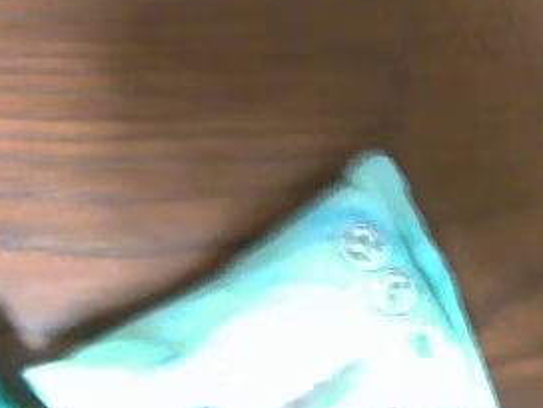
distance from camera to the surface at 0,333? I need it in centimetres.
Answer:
About 19.1 centimetres.
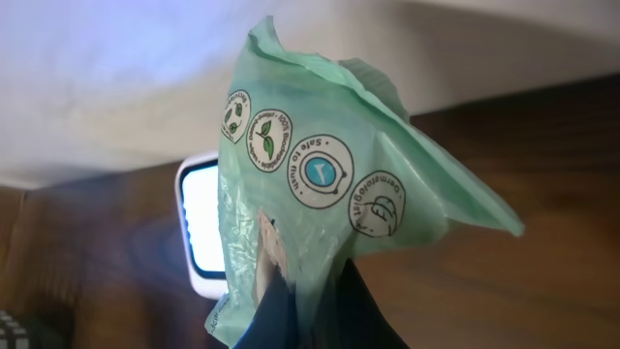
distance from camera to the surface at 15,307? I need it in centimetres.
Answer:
About 59.6 centimetres.
